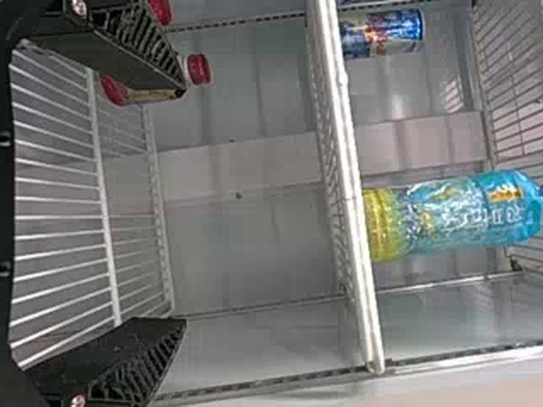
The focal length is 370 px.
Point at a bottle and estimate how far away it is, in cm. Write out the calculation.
Position in the image: (486, 209)
Edges: (470, 178), (478, 244)
Size in the image = sqrt((478 - 470)^2 + (244 - 178)^2) = 66 px
Physical size ≈ 5.7 cm
Distance from the camera = focal length * physical size / size in the image = 370 * 5.7 / 66 = 32.0 cm
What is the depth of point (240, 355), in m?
0.391
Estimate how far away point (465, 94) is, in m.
0.640
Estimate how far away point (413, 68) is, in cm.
64.3
